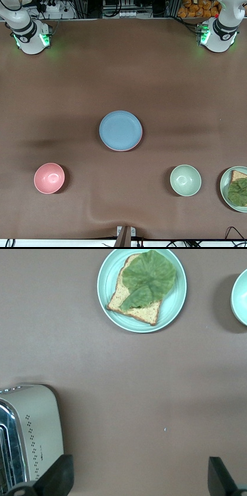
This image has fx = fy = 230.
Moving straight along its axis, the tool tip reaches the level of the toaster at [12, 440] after 22 cm.
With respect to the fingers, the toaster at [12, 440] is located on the left.
